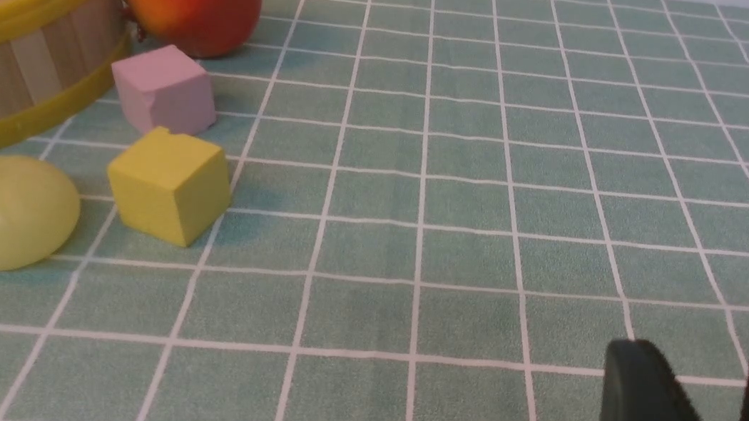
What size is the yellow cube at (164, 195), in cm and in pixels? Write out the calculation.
Actual size ≈ 4.8 cm
Opposite edges: (150, 234), (187, 135)
Apparent size = √((187 - 150)² + (234 - 135)²) = 106 px
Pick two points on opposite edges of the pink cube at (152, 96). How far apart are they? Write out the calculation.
Actual size ≈ 4.9 cm
Opposite edges: (121, 105), (210, 82)
Apparent size = √((210 - 121)² + (105 - 82)²) = 92 px
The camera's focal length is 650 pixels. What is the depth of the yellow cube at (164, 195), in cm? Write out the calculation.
Depth = focal length · actual size / apparent size = 650 · 4.8 / 106 = 29.4 cm
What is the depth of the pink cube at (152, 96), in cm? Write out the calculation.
Depth = focal length · actual size / apparent size = 650 · 4.9 / 92 = 34.6 cm
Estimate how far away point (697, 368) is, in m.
0.276
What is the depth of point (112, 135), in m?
0.348
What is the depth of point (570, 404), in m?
0.257
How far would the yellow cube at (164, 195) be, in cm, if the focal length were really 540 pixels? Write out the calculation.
Depth = focal length · actual size / apparent size = 540 · 4.8 / 106 = 24.5 cm
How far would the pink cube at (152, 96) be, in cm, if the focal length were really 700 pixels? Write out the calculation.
Depth = focal length · actual size / apparent size = 700 · 4.9 / 92 = 37.3 cm
